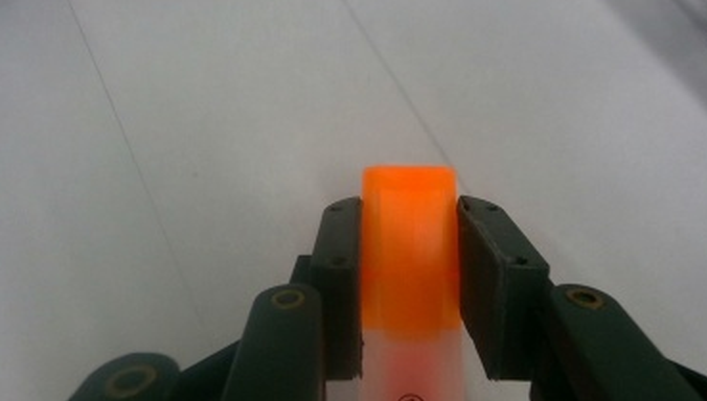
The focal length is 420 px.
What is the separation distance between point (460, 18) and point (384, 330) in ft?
0.41

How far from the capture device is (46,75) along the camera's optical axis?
155 millimetres

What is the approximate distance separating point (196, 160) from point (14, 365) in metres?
0.08

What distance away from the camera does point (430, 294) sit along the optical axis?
84mm

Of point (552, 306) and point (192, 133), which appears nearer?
point (552, 306)

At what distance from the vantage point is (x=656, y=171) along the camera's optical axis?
5.34 inches

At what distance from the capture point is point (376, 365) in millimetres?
82

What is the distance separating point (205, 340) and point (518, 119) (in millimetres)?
125

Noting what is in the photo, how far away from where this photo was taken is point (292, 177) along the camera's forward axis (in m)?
0.14

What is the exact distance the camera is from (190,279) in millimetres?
133

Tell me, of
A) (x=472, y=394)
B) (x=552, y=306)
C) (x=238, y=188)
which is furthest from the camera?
(x=238, y=188)

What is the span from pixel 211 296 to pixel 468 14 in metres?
0.14

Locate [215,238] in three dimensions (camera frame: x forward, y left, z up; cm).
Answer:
(13.6, 4.4, -1.2)

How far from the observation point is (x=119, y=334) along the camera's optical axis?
0.13 meters

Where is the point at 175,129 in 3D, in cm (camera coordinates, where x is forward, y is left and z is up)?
(14.8, 6.2, 2.5)

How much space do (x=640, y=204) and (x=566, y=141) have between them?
0.104ft

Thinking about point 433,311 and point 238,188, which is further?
point 238,188

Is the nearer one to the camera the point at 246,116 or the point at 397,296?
the point at 397,296

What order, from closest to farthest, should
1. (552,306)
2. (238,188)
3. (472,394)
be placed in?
(552,306) → (472,394) → (238,188)

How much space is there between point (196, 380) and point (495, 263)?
5.1 cm

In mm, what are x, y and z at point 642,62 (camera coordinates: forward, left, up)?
(148, -106, 51)

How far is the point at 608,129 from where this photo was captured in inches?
5.55

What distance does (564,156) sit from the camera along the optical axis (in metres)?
0.14
